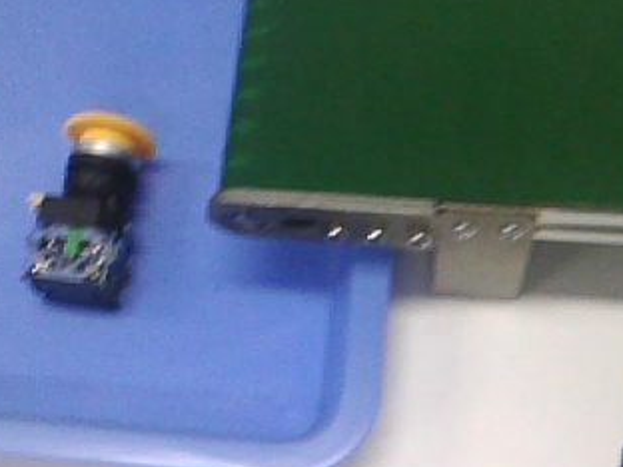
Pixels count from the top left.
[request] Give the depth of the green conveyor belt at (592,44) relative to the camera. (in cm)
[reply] The distance between the camera and the green conveyor belt at (592,44) comes out to 36.5 cm.
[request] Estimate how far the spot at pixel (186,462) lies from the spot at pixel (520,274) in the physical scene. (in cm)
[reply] The direct distance between the spot at pixel (520,274) and the spot at pixel (186,462) works out to 14.1 cm.
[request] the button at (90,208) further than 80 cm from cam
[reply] Nope
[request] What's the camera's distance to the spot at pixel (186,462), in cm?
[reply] The z-distance from the camera to the spot at pixel (186,462) is 33.8 cm.
